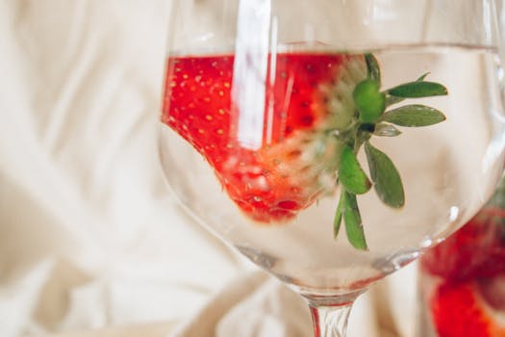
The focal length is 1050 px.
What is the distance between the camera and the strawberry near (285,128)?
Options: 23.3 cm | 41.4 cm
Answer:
23.3 cm
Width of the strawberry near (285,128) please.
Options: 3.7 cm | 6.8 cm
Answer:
3.7 cm
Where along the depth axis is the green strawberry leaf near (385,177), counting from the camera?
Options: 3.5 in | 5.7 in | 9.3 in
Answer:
9.3 in
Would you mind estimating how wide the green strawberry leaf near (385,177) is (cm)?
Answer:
0.6 cm
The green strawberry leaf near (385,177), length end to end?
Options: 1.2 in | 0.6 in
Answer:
0.6 in
